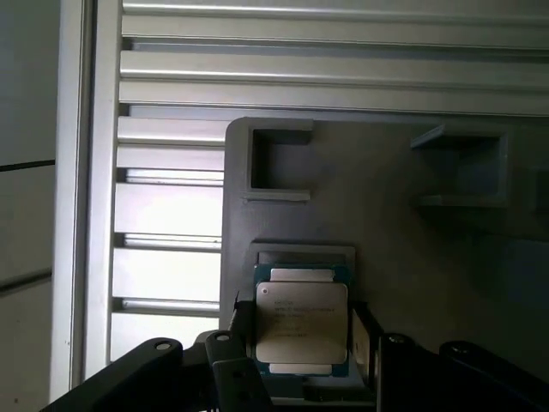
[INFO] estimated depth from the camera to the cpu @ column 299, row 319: 15.5 cm
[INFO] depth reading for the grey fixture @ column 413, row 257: 19.5 cm
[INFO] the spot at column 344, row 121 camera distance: 19.5 cm
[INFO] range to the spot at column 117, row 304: 20.8 cm
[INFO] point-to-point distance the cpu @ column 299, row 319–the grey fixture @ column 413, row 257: 8.2 cm
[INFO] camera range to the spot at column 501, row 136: 15.7 cm
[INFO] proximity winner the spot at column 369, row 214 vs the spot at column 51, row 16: the spot at column 369, row 214
